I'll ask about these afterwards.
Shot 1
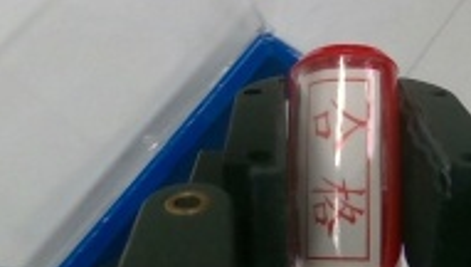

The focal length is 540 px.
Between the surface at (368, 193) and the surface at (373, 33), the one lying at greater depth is the surface at (373, 33).
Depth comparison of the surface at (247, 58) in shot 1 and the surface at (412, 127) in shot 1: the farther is the surface at (247, 58) in shot 1.
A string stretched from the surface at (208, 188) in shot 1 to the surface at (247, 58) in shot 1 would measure 14cm.
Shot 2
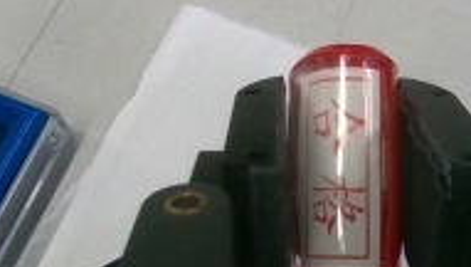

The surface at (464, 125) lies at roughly 9cm from the camera.
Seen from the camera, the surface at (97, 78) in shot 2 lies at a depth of 18cm.
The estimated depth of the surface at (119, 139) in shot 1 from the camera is 23cm.
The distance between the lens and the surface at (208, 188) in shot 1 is 8cm.
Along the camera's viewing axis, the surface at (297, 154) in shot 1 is 10cm out.
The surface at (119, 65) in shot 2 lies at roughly 18cm from the camera.
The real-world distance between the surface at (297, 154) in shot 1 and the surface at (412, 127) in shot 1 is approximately 2cm.
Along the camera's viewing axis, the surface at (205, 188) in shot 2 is 8cm out.
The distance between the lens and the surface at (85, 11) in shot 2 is 19cm.
